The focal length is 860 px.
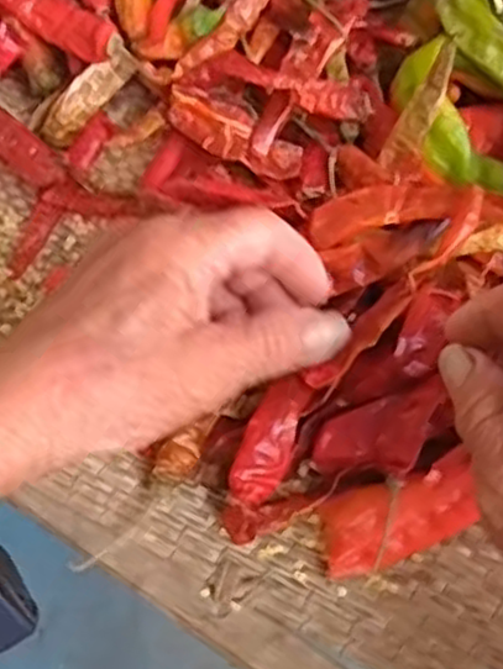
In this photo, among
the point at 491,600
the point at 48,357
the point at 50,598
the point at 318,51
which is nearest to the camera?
the point at 48,357

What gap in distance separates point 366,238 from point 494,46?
0.108 meters

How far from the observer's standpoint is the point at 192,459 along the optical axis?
342 mm

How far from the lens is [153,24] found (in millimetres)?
421

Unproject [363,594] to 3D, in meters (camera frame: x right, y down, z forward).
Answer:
(0.043, 0.100, 0.323)

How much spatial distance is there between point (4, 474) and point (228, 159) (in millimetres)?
205

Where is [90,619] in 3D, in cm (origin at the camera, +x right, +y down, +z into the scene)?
(-13.6, 24.1, 72.2)

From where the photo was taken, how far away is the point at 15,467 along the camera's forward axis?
0.260m

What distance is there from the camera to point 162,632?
699 mm

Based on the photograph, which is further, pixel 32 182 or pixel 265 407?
pixel 32 182

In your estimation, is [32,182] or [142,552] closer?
[142,552]

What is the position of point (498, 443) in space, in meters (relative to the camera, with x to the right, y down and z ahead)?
(0.067, 0.029, 0.228)

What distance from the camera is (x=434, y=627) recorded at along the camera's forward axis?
31.2 cm

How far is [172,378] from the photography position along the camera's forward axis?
0.890 feet

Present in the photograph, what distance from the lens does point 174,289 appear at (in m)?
0.277

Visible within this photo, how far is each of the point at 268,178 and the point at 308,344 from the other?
0.140m

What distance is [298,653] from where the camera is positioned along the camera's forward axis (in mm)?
314

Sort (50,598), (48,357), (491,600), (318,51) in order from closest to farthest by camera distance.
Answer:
(48,357), (491,600), (318,51), (50,598)

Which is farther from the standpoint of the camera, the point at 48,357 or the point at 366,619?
the point at 366,619

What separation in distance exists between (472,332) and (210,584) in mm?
143

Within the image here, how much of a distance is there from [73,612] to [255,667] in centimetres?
45.5

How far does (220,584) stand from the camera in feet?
1.058

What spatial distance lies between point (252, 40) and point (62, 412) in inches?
9.40
